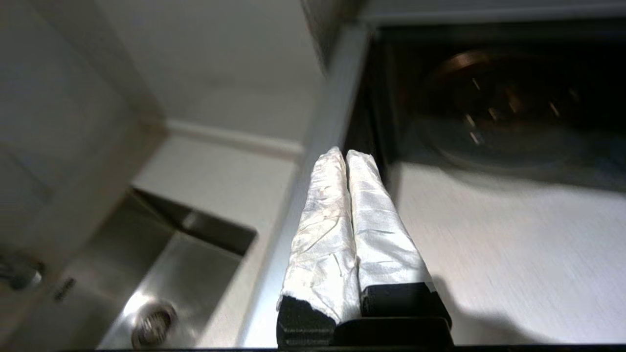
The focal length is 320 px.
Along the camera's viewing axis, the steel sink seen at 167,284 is 0.69 meters out.
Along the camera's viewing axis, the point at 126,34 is 0.57 meters out.
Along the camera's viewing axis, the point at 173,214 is 0.74 meters out.
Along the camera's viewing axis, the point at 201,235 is 0.71 meters out.
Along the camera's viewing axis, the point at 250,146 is 0.69 meters out.
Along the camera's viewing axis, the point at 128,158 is 0.81 meters out.
